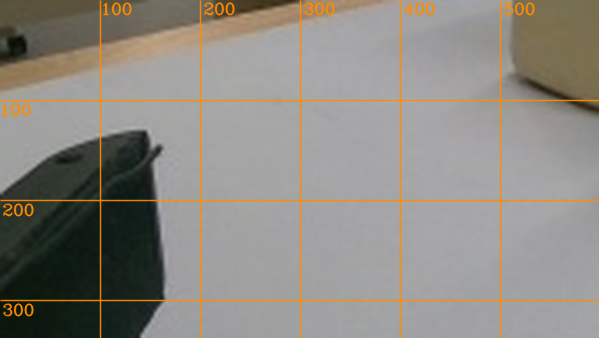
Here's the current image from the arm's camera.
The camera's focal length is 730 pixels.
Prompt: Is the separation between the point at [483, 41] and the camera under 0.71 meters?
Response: Yes.

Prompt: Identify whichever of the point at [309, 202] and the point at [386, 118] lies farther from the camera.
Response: The point at [386, 118] is farther.

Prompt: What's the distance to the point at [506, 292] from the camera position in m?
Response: About 0.232 meters.

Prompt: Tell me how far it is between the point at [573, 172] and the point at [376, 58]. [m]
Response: Straight line: 0.157 meters.

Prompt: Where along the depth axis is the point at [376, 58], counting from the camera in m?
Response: It's 0.420 meters away.

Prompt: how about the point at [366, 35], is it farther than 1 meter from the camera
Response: No.

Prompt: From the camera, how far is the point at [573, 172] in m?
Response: About 0.296 meters.

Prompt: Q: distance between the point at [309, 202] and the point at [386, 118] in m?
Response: Around 0.081 meters, point to point.

